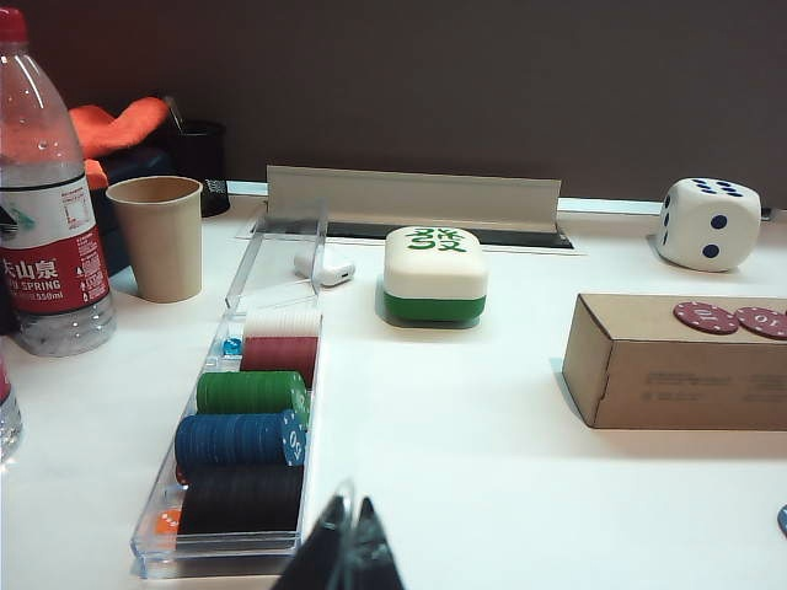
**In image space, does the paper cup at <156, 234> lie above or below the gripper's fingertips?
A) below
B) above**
B

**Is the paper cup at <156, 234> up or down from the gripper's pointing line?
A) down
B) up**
A

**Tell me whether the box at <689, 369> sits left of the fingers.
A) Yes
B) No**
B

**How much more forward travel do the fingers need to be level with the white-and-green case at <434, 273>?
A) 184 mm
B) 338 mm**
B

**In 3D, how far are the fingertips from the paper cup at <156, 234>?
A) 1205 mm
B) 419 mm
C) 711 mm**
B

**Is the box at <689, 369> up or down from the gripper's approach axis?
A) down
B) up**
A

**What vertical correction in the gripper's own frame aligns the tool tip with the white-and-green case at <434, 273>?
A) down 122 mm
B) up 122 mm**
A

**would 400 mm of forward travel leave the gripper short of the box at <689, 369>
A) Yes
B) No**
B

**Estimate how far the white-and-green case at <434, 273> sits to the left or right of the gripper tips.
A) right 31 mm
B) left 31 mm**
A

